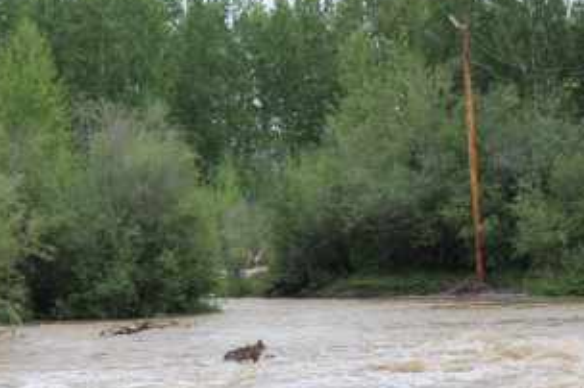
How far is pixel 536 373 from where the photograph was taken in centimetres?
1734

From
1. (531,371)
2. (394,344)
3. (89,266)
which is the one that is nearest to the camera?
(531,371)

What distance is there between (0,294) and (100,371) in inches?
579

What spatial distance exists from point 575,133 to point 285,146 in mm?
23216

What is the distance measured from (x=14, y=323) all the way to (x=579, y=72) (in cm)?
2999

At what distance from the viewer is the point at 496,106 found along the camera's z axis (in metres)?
50.3

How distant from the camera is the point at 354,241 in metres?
52.0

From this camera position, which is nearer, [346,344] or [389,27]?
[346,344]

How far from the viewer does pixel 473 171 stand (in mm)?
46900

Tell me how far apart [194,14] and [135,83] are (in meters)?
7.48

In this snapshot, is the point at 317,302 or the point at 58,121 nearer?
the point at 317,302

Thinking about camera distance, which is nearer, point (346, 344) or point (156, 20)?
point (346, 344)

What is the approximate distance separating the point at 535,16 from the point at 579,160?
45.4 ft

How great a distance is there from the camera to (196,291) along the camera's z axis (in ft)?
131

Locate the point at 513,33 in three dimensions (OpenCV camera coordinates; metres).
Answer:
(9.99, -7.23, 56.74)

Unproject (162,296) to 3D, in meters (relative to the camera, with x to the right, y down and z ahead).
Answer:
(-3.91, 3.11, 38.85)

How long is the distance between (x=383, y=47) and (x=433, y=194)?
19287 millimetres

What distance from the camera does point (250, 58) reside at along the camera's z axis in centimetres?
7679

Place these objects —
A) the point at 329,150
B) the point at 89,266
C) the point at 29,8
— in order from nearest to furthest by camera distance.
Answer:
the point at 89,266
the point at 329,150
the point at 29,8

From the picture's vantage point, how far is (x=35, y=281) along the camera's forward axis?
38735 mm

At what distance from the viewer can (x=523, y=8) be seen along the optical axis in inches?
2262

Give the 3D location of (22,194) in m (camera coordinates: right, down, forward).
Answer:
(-7.84, 0.03, 37.65)

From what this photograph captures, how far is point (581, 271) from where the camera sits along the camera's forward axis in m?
43.1
